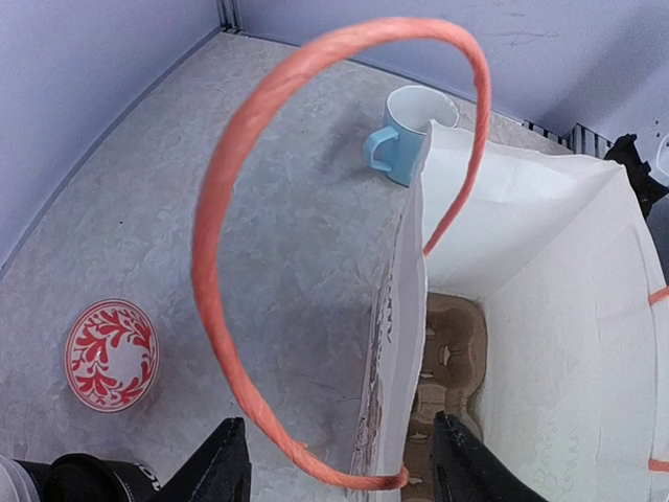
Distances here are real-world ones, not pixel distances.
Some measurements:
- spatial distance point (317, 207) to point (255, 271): 10.9 cm
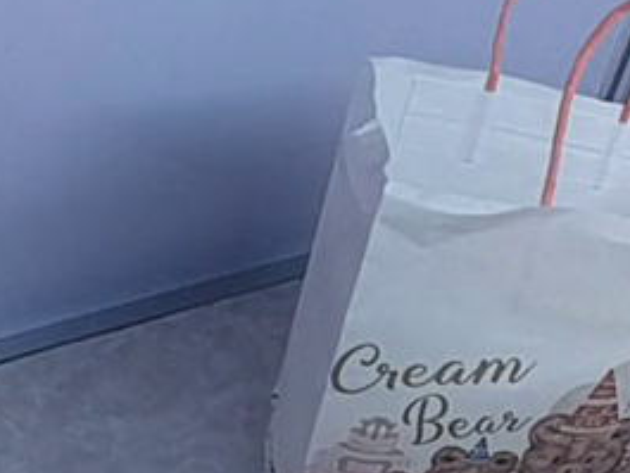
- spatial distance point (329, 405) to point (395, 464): 5.1 cm
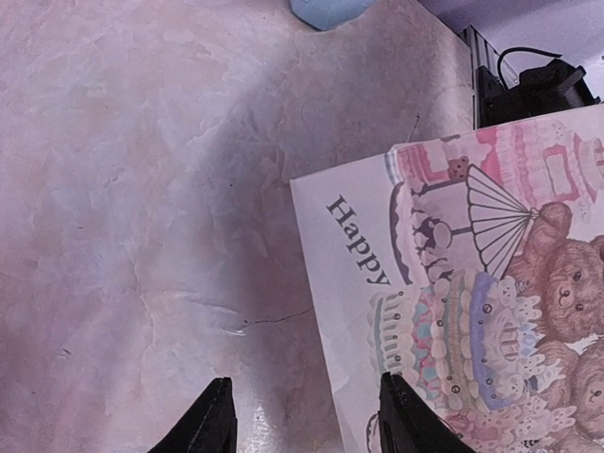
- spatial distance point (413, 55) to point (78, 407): 46.1 cm
